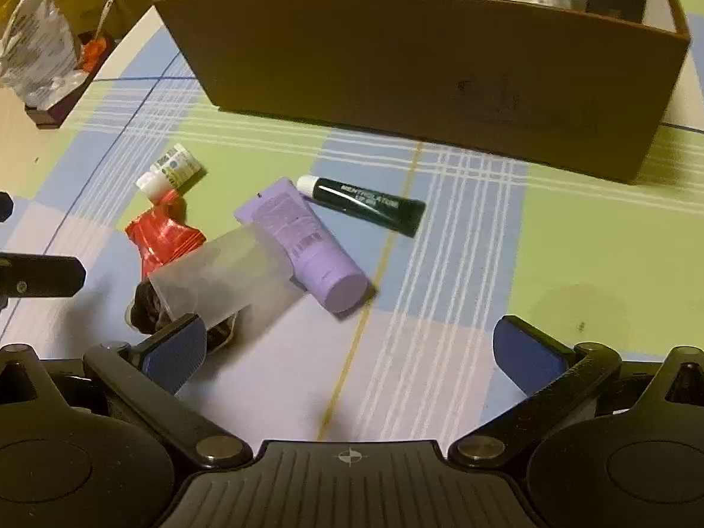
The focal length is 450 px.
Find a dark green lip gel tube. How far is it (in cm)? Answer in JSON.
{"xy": [395, 212], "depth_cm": 26.8}
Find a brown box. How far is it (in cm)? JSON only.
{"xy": [564, 89], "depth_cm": 21.3}
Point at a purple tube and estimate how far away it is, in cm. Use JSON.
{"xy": [328, 274], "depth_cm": 22.8}
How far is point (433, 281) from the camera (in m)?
0.246
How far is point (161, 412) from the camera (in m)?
0.065
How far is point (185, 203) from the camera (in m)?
0.320
